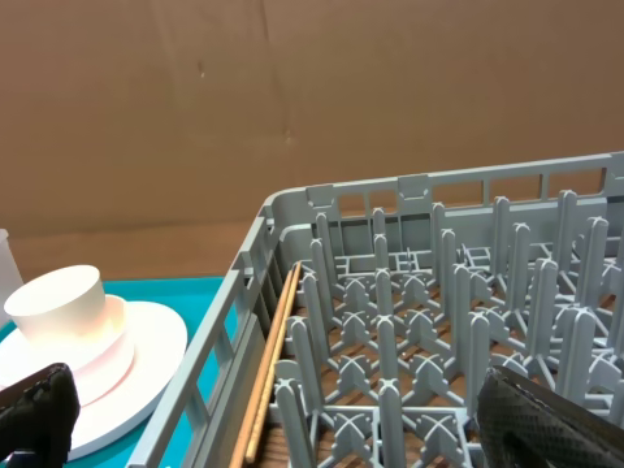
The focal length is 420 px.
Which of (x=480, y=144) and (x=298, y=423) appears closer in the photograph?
(x=298, y=423)

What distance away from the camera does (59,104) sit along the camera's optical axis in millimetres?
638

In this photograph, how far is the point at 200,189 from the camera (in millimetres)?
662

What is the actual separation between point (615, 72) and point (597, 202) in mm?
199

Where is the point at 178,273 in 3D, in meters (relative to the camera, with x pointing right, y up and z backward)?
(-0.177, -0.053, -0.546)

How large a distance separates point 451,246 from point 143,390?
27.7cm

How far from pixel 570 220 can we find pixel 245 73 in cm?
42.2

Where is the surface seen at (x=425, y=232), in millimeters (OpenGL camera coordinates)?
(118, 2, -455)

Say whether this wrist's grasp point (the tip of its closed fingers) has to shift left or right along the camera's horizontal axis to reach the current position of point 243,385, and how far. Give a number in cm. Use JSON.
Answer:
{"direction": "left", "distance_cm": 4.0}

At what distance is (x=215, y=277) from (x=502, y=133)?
1.324 feet

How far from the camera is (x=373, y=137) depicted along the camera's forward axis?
1.920 feet

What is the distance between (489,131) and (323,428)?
434 mm

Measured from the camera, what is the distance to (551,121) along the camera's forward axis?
21.36 inches

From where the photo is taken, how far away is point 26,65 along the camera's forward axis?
2.021 feet

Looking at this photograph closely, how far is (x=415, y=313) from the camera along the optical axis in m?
0.358

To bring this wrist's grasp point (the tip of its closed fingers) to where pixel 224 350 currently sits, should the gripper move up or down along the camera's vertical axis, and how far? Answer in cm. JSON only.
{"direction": "down", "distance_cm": 4.4}

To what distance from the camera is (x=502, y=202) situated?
0.422 m

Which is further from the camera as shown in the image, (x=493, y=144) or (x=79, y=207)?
(x=79, y=207)

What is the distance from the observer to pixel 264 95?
581mm

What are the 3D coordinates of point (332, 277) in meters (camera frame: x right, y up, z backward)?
(0.019, -0.045, -0.436)

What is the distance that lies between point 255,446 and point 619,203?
0.388 m

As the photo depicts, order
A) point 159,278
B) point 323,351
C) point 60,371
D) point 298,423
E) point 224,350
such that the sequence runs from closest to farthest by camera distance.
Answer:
point 60,371 < point 298,423 < point 224,350 < point 323,351 < point 159,278

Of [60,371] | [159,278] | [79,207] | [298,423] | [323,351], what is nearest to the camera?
[60,371]

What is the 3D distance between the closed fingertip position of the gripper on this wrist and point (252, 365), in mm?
235

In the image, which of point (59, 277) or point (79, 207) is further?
point (79, 207)

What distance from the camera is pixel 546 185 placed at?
420 millimetres

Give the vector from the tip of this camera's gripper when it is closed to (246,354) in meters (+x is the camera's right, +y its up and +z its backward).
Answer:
(-0.041, -0.055, -0.216)
